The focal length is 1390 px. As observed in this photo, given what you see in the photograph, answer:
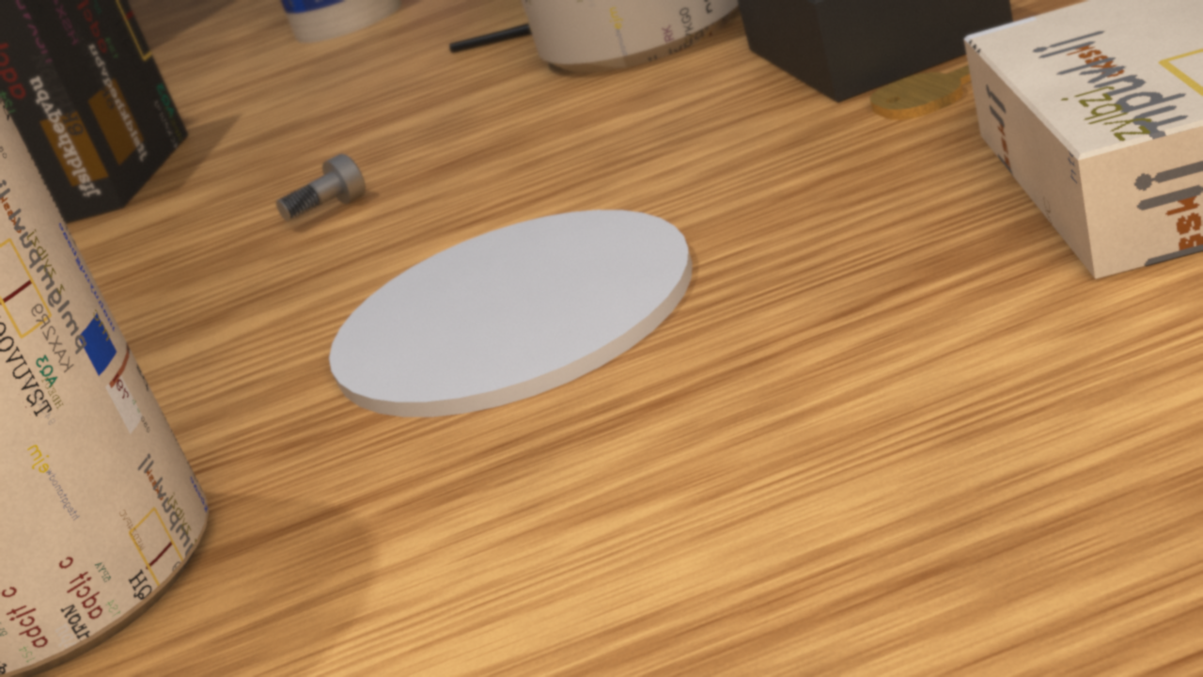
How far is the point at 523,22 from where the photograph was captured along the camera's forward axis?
0.590m

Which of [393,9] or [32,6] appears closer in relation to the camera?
[32,6]

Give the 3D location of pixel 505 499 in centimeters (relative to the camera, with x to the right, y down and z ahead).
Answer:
(-1.9, 3.1, 26.8)

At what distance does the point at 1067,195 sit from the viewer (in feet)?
0.911

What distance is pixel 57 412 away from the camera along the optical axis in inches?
9.78

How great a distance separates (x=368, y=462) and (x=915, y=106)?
0.177 meters

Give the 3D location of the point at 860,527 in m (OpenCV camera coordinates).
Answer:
(0.043, 0.031, 0.229)

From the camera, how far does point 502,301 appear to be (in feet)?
1.109

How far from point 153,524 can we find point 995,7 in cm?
27.2

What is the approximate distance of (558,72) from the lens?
50.9 cm

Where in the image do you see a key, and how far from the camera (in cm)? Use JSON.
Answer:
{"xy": [919, 94], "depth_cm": 37.9}

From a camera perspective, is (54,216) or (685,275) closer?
(54,216)

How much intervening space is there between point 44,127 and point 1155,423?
1.353 feet

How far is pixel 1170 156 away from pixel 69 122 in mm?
388

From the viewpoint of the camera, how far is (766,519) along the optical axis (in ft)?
0.781

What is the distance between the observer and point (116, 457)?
0.851ft

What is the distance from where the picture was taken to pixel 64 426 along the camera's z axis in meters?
0.250

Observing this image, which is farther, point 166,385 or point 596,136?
point 596,136
